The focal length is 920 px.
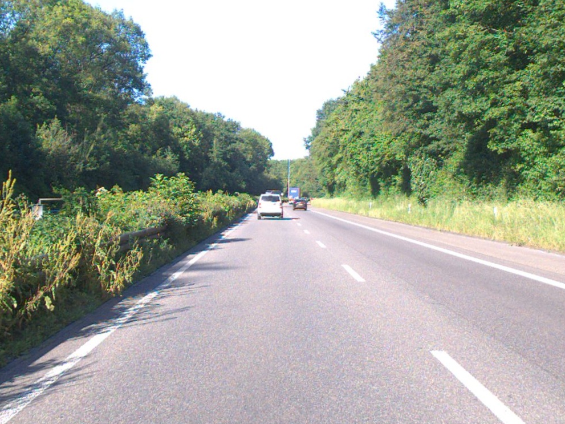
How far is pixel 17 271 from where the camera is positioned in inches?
383

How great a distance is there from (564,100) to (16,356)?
103 feet

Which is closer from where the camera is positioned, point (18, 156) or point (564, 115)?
point (564, 115)

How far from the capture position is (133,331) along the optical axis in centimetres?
1089

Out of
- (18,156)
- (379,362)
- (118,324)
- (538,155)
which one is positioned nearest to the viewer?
(379,362)

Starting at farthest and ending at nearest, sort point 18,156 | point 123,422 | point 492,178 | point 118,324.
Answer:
point 18,156
point 492,178
point 118,324
point 123,422

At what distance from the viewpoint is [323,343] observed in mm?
10181

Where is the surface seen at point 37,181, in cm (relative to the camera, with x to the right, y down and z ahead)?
(-1953, -230, 7363)

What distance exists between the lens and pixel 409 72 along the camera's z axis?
217 ft

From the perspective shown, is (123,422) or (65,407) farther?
(65,407)

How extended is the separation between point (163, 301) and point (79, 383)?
6.38m

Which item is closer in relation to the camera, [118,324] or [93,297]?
[118,324]

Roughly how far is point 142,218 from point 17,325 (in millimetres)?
14347

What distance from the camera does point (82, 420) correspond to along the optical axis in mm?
6534

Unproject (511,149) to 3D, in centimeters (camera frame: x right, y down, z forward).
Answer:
(1048, -274, 4204)

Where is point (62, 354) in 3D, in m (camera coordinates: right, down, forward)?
(-2.19, 1.35, 9.24)

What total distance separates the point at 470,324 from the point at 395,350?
7.90 ft

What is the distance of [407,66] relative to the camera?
219 ft

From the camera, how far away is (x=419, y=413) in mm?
6853

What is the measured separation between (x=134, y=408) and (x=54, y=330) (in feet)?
12.2

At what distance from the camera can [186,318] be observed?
1215cm

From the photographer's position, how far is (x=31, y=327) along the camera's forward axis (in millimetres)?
10081

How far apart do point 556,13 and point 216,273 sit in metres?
24.5
